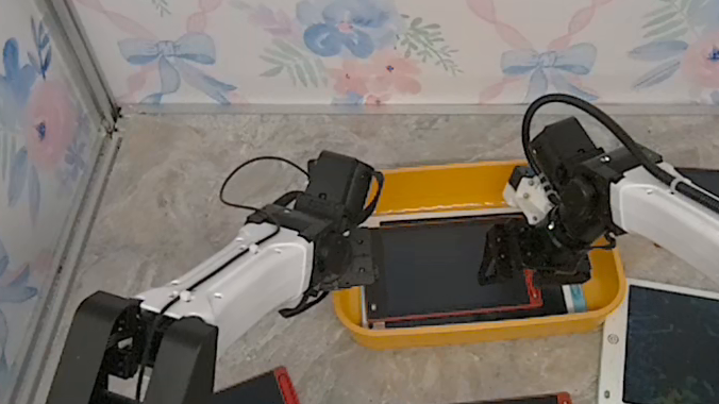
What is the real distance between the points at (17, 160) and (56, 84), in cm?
15.5
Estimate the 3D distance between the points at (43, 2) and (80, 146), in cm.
23.9
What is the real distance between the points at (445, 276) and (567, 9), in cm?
42.0
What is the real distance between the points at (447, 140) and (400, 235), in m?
0.19
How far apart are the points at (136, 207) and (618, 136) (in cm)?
69.6
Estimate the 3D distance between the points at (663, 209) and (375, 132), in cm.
59.3
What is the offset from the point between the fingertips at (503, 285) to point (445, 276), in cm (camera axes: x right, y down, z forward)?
-7.3, -0.7, 3.4
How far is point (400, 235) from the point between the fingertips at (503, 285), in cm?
16.9
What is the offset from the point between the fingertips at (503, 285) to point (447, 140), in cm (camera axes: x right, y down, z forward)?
-6.9, -19.5, 20.1
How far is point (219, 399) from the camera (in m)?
0.94
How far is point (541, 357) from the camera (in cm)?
96.7
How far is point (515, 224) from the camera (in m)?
0.92
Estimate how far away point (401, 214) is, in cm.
110.8
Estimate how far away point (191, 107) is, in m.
1.24
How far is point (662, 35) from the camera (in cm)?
116.4
